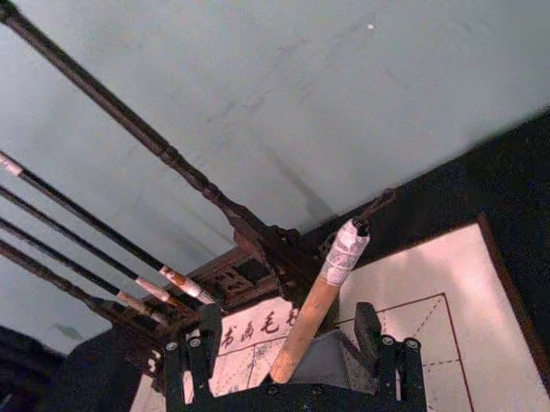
[request] Camera-wise, point (486, 371) or point (385, 65), which is closer?
[reply] point (486, 371)
[request] Range to point (179, 64)? Give it in centimeters.
[reply] 31.7
[request] Please verify whether the lens is less than 9 centimeters from point (511, 333).
[reply] no
[request] am i right that point (133, 345) is further from camera than point (203, 233)
[reply] no
[request] Is point (534, 245) more than 10 centimeters from where the picture was taken?
[reply] yes
[request] I'm wondering how far point (203, 233) is from point (385, 65). Give it in centimeters.
[reply] 31.5
